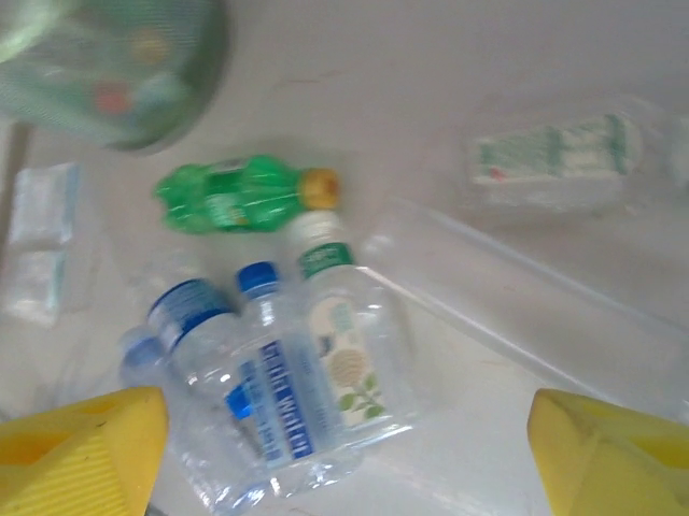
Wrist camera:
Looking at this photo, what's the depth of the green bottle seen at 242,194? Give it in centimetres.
Around 30.9 cm
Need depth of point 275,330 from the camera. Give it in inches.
Around 11.4 in
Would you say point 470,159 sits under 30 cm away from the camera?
Yes
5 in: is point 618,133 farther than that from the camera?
Yes
